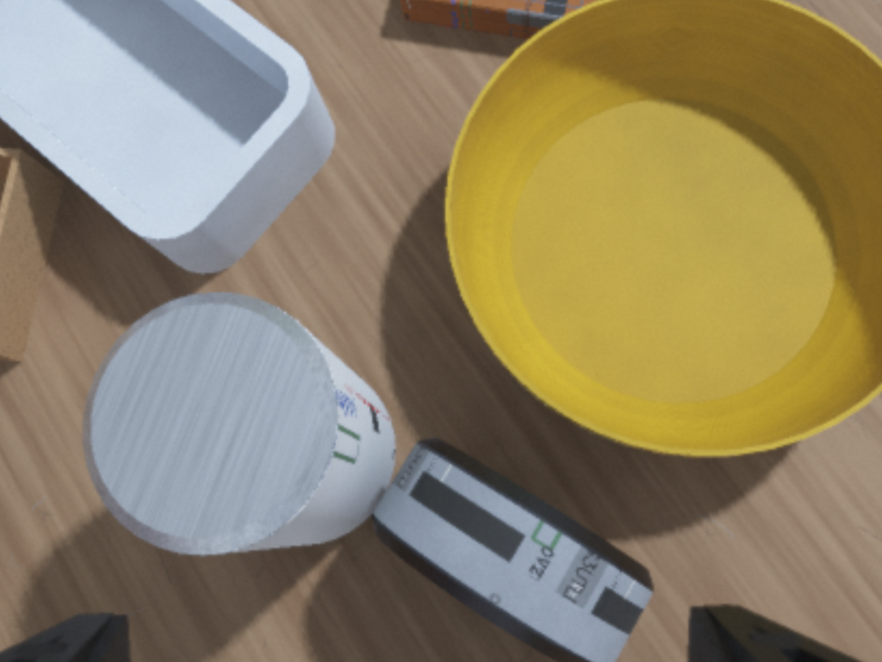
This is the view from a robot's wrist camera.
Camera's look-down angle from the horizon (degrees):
78
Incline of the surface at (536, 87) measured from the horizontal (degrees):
66
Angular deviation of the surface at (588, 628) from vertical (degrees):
48
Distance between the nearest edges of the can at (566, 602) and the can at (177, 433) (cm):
0.5
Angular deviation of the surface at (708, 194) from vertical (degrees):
90
